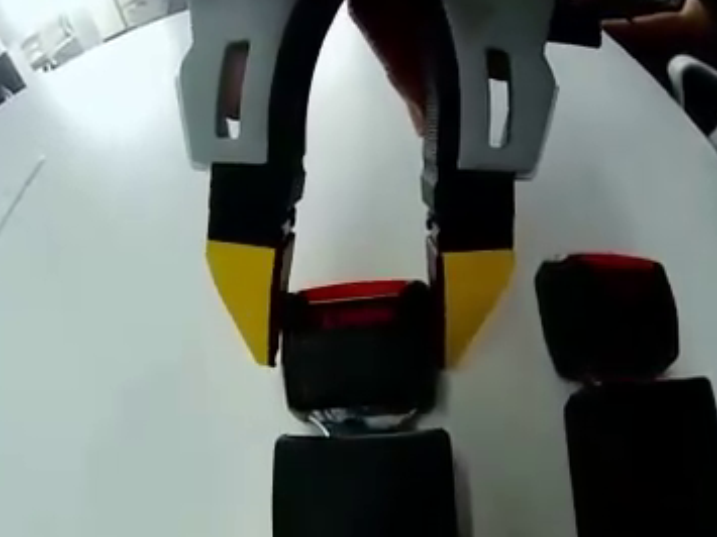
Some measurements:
The depth at the point at (501, 416) is 12.9 centimetres.
The estimated depth of the point at (188, 217) from the camera is 20.8 centimetres.
Measured point to point, the point at (215, 443) and the point at (188, 217) are 12.1 centimetres apart.
Between the point at (215, 443) and the point at (49, 265), the one that lies farther from the camera is the point at (49, 265).
